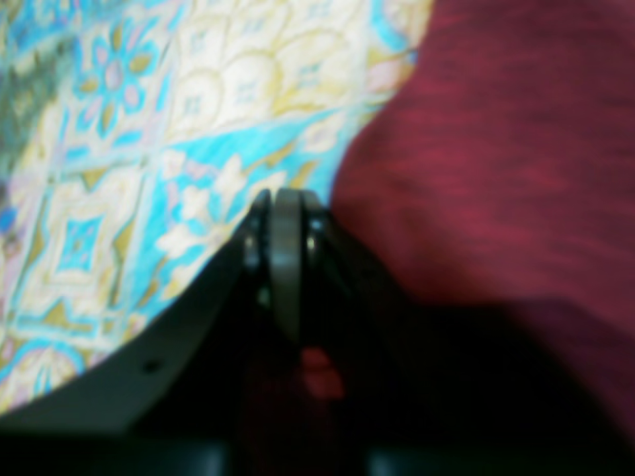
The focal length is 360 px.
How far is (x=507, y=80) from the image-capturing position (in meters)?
0.108

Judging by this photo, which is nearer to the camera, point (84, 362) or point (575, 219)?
point (575, 219)

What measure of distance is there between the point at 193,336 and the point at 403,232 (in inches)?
2.77

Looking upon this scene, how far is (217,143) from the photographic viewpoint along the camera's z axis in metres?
0.149

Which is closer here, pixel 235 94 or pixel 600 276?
pixel 600 276

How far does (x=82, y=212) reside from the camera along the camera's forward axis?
17.6 cm

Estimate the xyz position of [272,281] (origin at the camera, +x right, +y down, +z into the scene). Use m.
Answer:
(-0.012, 0.011, 0.093)

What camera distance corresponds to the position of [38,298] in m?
0.177

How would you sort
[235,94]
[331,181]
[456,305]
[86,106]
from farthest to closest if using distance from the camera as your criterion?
1. [86,106]
2. [235,94]
3. [331,181]
4. [456,305]

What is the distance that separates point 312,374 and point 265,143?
0.086 meters

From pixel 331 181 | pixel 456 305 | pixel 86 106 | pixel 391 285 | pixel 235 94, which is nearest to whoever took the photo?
pixel 391 285

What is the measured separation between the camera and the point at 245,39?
0.154m

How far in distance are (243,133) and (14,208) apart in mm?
164

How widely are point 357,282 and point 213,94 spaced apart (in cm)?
11.8

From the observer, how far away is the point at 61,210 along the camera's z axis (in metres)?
0.183

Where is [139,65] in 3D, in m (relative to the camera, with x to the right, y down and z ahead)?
(-0.091, -0.088, 0.179)

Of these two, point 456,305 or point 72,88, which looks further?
point 72,88

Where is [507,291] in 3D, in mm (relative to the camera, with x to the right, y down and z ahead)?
(49, 14, 98)

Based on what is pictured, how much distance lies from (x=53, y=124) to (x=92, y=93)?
0.036 m

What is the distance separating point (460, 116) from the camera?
0.364ft

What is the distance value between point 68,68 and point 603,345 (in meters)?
0.278

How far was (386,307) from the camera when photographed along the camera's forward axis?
2.88 inches

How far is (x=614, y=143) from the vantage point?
0.313ft
